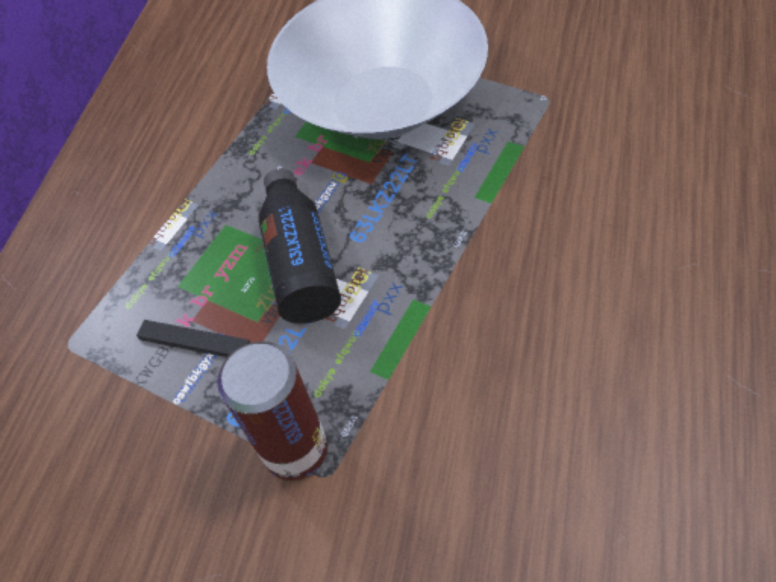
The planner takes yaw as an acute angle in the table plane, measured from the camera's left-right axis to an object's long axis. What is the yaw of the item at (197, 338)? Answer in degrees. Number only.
15

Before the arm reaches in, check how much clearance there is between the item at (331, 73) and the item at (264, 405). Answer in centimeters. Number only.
25.7

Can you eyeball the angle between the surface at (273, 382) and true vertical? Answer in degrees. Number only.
90

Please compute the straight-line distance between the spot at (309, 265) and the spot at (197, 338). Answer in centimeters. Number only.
12.1

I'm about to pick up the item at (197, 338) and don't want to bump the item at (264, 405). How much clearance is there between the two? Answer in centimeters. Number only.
7.1

